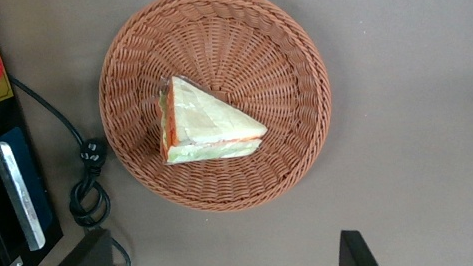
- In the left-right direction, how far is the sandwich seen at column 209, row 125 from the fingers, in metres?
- Left 0.044 metres.
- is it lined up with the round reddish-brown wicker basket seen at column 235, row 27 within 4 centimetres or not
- No.
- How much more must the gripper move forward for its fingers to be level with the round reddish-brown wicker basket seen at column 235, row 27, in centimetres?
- 35.9 centimetres.
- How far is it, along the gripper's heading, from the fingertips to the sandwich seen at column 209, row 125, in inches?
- 11.9 inches.
